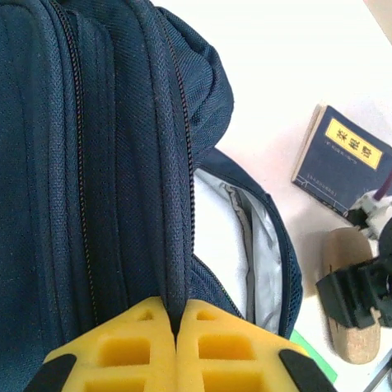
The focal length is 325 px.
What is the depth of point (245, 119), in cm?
42.2
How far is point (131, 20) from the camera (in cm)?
9.0
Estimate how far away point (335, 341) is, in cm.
38.0
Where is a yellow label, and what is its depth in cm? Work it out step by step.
Position in the image: (353, 143)
Edge pixels: (327, 126), (379, 162)
Apparent span = √((379 − 327)² + (162 − 126)²) = 63 px
Actual span ≈ 9.2 cm
Depth = focal length × actual span ÷ apparent span = 325 × 9.2 ÷ 63 = 47.5 cm
